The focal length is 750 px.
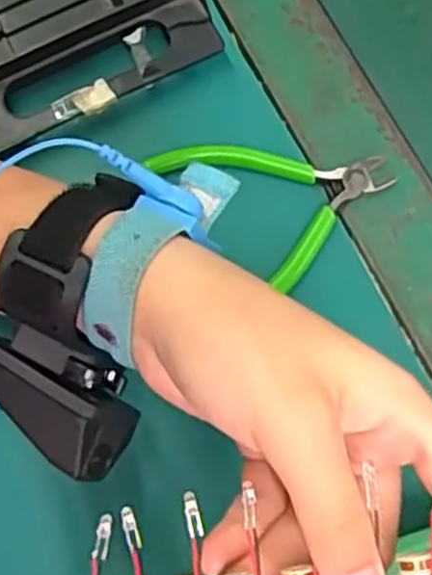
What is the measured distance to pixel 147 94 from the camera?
385mm

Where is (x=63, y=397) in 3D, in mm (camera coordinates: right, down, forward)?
(-53, 37, 265)

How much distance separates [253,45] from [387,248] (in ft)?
0.406

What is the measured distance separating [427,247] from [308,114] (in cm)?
8.7

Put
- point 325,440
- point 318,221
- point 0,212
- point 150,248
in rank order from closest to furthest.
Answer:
1. point 325,440
2. point 150,248
3. point 0,212
4. point 318,221

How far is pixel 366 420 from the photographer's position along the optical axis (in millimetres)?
226

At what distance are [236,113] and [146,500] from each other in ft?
0.621

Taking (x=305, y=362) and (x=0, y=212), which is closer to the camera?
(x=305, y=362)

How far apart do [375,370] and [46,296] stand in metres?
0.104

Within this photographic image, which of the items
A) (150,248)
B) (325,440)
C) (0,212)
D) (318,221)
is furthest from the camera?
(318,221)

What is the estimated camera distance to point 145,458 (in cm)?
33.9

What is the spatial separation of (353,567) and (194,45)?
9.90 inches

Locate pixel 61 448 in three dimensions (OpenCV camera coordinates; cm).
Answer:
(-5.4, 5.4, 26.9)

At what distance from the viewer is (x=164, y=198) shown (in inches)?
9.79

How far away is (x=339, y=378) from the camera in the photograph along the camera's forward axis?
22.2 cm

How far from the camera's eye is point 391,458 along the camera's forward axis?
0.770ft

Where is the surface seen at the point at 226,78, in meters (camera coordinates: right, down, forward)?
(0.005, -0.110, 0.388)

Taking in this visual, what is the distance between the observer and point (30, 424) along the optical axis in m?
0.279

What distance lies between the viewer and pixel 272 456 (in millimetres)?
212

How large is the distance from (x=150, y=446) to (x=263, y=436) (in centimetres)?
13.6

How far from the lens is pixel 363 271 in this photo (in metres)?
0.374

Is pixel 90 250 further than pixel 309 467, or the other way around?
pixel 90 250
